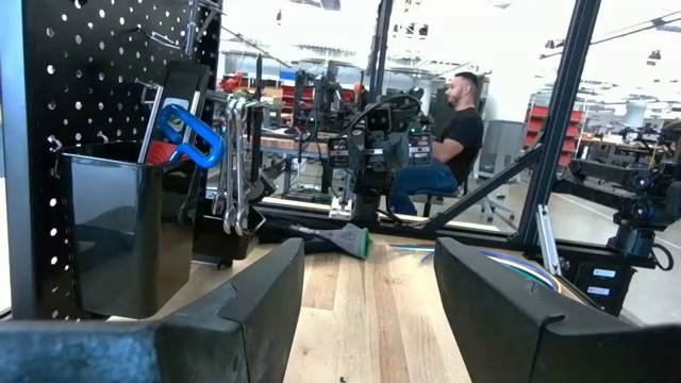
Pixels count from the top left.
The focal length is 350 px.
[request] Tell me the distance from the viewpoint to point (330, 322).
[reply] approximately 16.8 inches
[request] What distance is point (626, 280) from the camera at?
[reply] approximately 29.5 inches
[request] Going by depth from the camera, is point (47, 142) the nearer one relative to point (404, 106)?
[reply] yes
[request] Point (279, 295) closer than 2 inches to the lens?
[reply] no
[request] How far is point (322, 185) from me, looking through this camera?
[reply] approximately 139.3 inches
